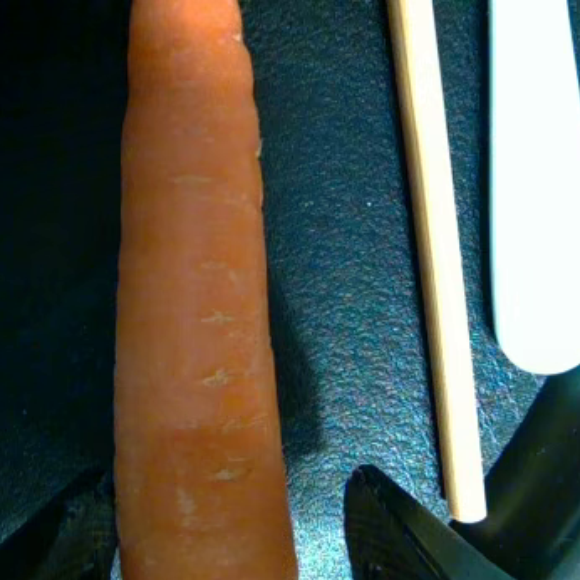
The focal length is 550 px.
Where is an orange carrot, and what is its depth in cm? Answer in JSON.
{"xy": [207, 552], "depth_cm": 7.2}
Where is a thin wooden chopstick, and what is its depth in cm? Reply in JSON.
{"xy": [460, 476], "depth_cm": 10.8}
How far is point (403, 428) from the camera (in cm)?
11.0
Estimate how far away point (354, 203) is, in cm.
10.2
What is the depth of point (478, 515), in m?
0.11
